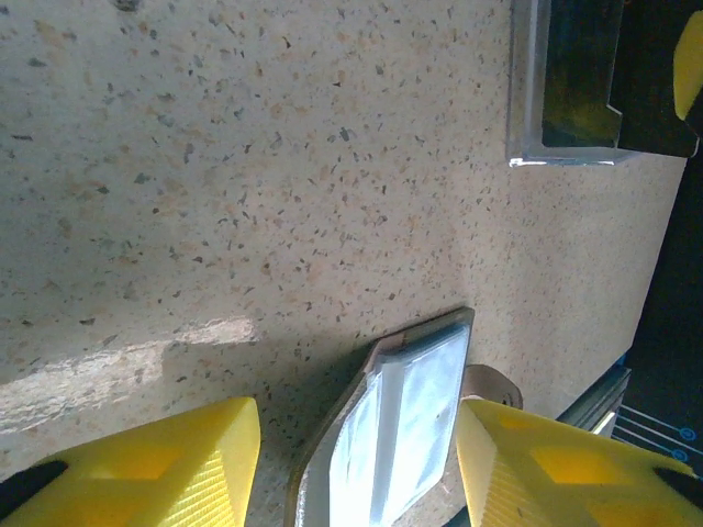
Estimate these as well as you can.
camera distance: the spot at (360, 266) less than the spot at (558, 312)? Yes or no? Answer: yes
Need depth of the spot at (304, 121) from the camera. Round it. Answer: I'd estimate 13cm.
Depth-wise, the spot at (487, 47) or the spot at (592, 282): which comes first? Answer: That would be the spot at (487, 47).
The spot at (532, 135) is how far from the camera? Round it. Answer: I'd say 23cm.
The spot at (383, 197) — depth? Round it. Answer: About 17cm from the camera.
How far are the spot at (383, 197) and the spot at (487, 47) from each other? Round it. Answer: approx 9cm
